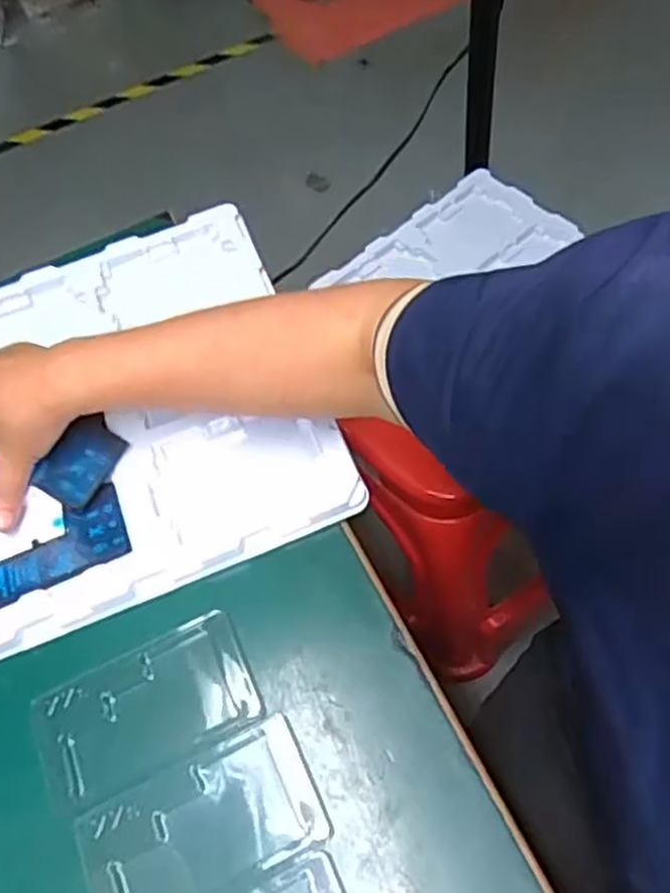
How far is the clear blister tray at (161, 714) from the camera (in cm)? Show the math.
Endpoints: (41, 763), (245, 658)
Real size ~ 13.8 cm
Size in pixels = sqrt((245 - 41)**2 + (763 - 658)**2) = 229 px
Focal length ~ 740 px
Depth = focal length * real size / size in pixels = 740 * 13.8 / 229 = 44.6 cm
